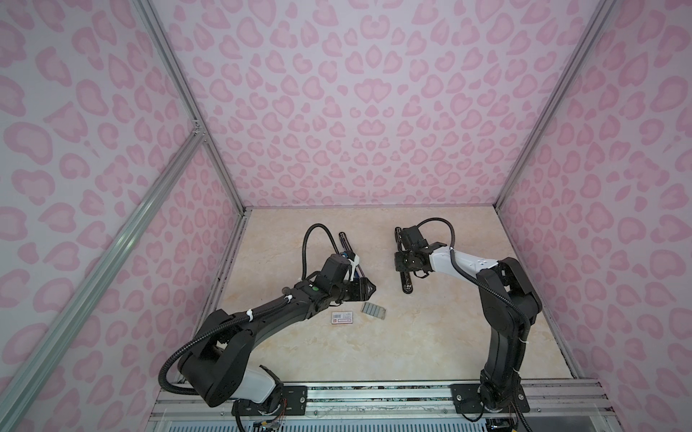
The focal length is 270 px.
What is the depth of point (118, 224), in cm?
64.5
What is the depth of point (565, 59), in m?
0.814
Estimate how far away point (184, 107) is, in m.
0.865
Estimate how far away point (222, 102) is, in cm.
89.2
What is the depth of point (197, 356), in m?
0.441
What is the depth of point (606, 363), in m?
0.758
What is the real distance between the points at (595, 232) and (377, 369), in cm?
76.2
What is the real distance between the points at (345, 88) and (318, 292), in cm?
66.2
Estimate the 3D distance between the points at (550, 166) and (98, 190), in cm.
131.5
